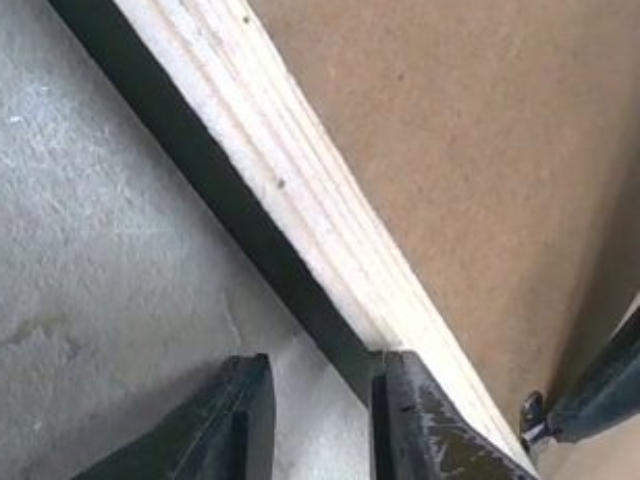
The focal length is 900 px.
Looking at this photo, would you say the spot at <264, 244> is nearer to the camera than the spot at <445, 300>?

Yes.

How far away from the viewer does the spot at <379, 271> sit? [cm] Round it. Just the number.

14

How much distance separates the camera from the spot at <107, 431>? [cm] Round it. Just the number.

14

